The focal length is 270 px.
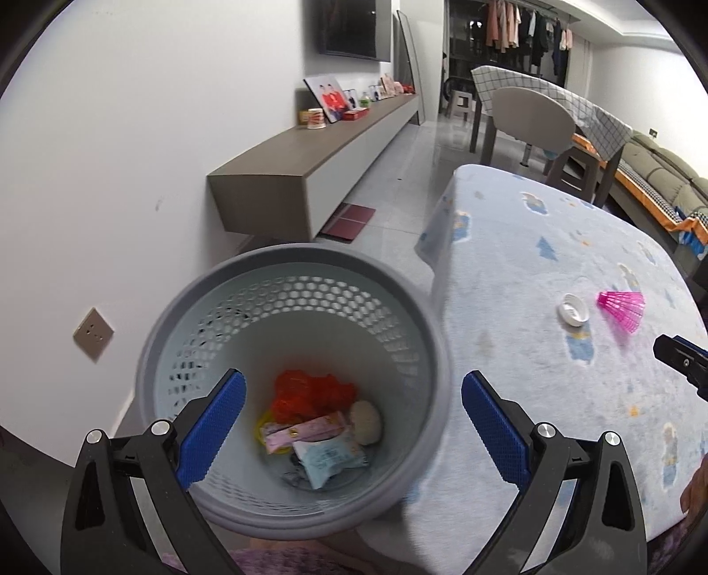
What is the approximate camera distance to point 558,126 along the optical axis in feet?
2.173

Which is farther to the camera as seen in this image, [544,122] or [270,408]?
[544,122]

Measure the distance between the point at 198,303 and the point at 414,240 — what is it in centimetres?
91.8

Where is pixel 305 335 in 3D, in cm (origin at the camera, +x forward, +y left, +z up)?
(34.7, 6.4, -5.1)

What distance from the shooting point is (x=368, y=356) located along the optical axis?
33.1 centimetres

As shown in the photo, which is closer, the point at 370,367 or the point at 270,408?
the point at 370,367

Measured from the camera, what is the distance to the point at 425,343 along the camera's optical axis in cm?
20.8

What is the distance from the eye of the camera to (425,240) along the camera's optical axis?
25.44 inches

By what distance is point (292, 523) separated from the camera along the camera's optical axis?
11.3 cm

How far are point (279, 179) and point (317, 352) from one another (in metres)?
0.449

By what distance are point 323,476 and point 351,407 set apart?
0.376ft

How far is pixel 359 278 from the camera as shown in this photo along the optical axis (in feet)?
0.887

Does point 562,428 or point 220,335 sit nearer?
point 562,428

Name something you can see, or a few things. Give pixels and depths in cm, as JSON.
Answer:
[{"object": "pale blue packet", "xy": [329, 460], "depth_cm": 31.0}, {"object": "pink wrapper", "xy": [305, 431], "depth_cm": 34.5}, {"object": "long grey wall cabinet", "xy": [309, 163], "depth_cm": 63.3}, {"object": "cap", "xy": [574, 310], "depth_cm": 23.6}, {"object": "grey perforated wastebasket", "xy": [292, 265], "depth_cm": 28.5}]

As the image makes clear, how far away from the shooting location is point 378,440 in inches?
13.78

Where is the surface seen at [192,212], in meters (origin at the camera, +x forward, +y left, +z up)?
(0.630, 0.449, 0.229)

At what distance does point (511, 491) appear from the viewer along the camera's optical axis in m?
0.130

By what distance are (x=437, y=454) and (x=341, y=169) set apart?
2.706 feet
